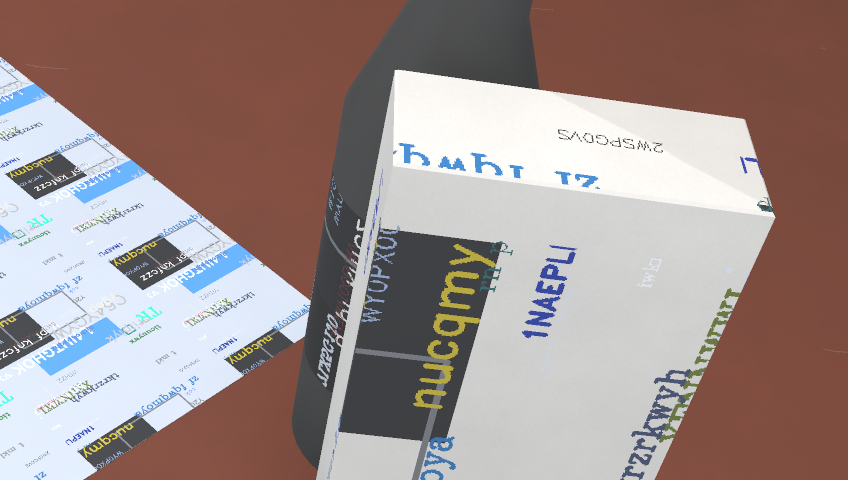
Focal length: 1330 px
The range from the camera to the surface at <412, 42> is three hundred fifty-seven millimetres.
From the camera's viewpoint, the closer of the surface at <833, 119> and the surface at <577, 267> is the surface at <577, 267>.
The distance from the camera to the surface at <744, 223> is three hundred twenty-one millimetres.
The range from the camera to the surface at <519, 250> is three hundred twenty-seven millimetres.
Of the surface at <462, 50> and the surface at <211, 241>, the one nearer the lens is the surface at <462, 50>.
